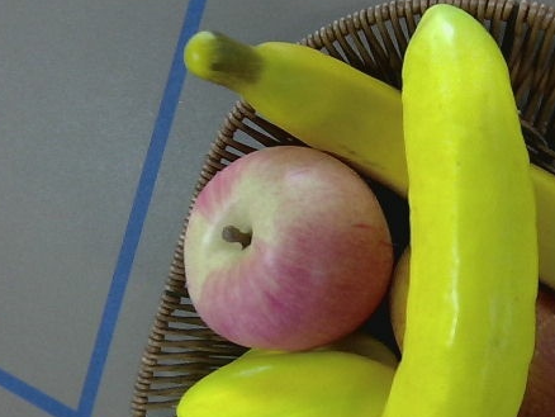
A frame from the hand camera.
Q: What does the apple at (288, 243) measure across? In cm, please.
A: The breadth of the apple at (288, 243) is about 8.4 centimetres.
